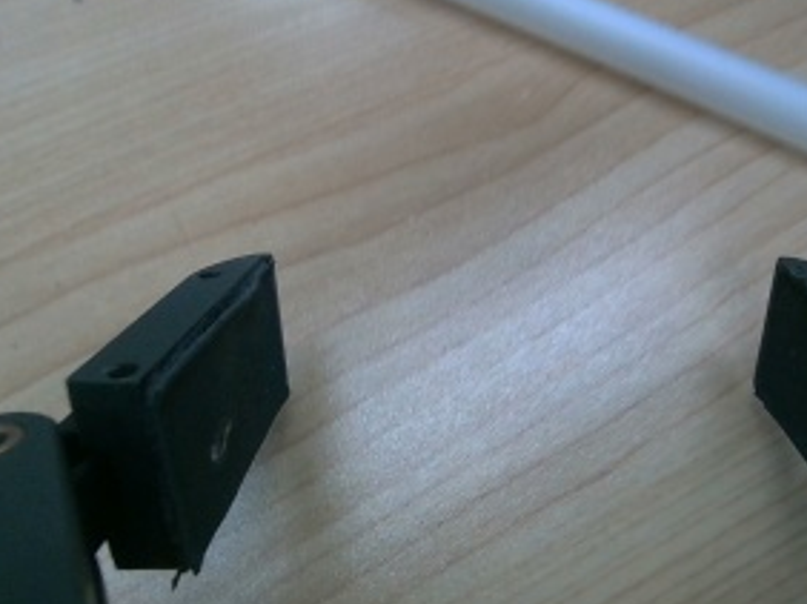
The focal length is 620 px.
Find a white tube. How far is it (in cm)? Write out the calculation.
Location: (765, 98)
Endpoints: (720, 115), (742, 59)
Size in the image = sqrt((742 - 720)^2 + (115 - 59)^2) = 60 px
Real size: about 1.3 cm
Depth = focal length * real size / size in the image = 620 * 1.3 / 60 = 13.4 cm
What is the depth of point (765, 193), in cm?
12.4
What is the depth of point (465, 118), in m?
0.132
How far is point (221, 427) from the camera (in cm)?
7.6
